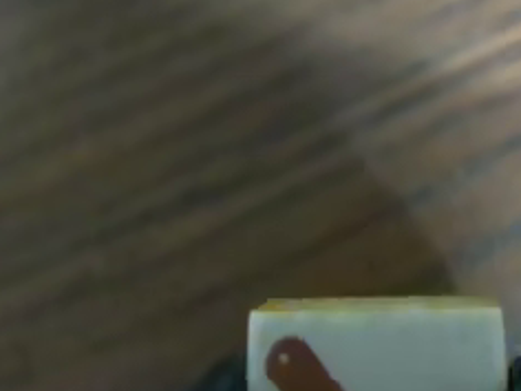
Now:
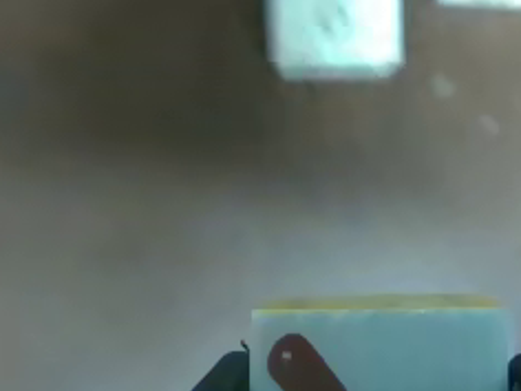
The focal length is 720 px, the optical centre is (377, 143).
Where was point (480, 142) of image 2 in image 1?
out of view
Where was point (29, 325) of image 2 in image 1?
out of view
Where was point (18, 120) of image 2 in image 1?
out of view
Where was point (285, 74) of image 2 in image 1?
out of view
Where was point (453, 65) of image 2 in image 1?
out of view
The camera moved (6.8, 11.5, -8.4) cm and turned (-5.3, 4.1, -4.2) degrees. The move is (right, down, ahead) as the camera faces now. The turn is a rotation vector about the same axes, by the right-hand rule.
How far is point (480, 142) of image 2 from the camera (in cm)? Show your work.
In image 1: out of view, so can't triangulate
Estimated depth ≈ 20.5 cm
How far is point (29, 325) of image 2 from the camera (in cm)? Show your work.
In image 1: out of view, so can't triangulate
Estimated depth ≈ 18.7 cm
